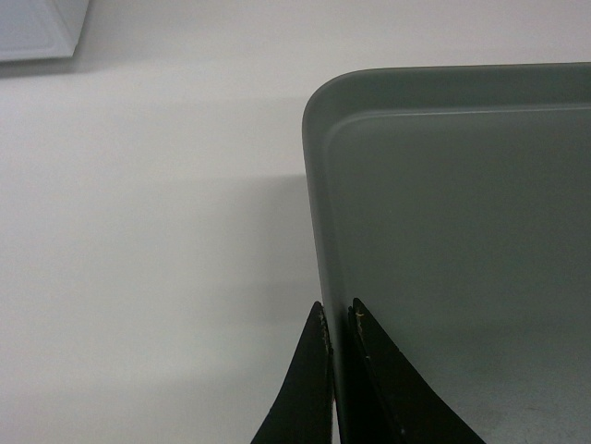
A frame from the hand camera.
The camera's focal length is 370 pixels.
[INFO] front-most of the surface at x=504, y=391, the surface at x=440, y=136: surface at x=504, y=391
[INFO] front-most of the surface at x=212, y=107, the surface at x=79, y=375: surface at x=79, y=375
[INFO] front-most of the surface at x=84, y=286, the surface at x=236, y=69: surface at x=84, y=286
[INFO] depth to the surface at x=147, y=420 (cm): 15.2
